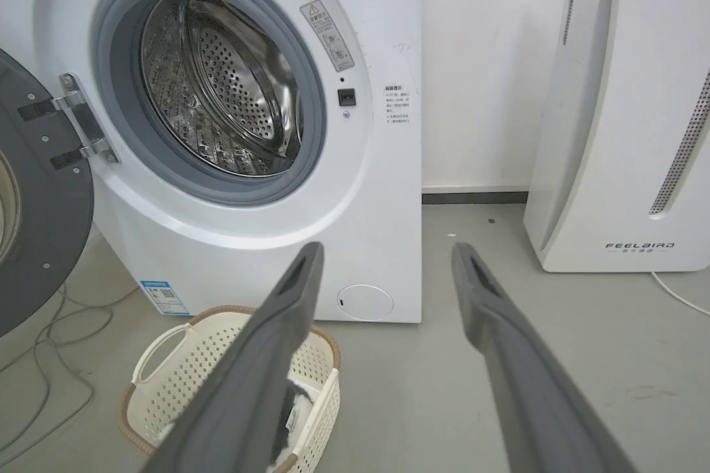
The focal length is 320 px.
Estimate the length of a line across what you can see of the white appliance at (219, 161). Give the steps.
Actual size: about 54.5 cm
Opposite edges: (40, 161), (420, 161)
Apparent size = 420 - 40 = 380 px
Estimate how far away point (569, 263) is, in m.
0.761
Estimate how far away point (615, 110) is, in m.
0.528
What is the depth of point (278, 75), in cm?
77.2
